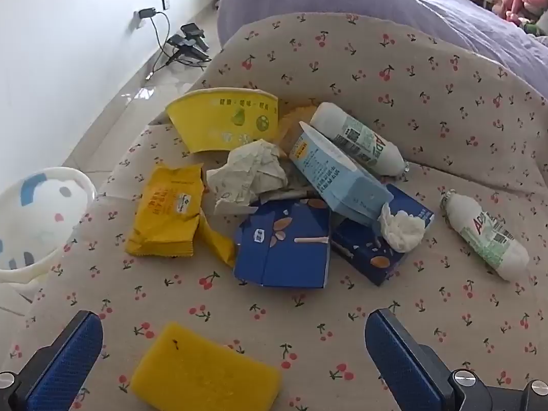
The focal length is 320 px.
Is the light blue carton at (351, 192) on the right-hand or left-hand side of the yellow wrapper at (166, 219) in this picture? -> right
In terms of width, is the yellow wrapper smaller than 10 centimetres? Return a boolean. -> true
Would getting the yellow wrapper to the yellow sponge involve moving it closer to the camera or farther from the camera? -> closer
